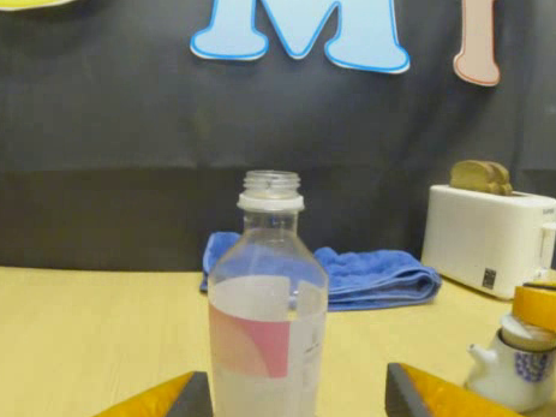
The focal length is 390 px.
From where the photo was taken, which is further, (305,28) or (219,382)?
(305,28)

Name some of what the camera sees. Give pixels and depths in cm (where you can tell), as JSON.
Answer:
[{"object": "water bottle", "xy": [267, 329]}, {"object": "small white teapot", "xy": [515, 367], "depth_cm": 23.3}]

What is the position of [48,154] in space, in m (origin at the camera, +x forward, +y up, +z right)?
(0.506, 0.093, -0.351)

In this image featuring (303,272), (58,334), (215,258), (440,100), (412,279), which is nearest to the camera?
(303,272)

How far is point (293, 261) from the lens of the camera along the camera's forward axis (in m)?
0.172

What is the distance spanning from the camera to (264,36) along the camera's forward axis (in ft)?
1.781

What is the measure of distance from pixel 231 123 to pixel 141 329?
35.0 centimetres

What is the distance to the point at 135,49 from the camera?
0.506 metres

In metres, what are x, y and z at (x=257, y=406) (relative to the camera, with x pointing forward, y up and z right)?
(0.181, -0.121, -0.012)

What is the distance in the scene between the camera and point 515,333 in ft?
0.762

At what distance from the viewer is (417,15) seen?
0.600 meters

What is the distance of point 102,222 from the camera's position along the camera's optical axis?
544 mm

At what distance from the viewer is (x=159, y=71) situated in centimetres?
52.0

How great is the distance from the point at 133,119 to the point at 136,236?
0.654 feet

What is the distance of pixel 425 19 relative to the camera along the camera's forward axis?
60.4cm

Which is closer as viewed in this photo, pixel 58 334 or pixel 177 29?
pixel 58 334

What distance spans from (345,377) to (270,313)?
0.201 m

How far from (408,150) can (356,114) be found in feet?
0.398
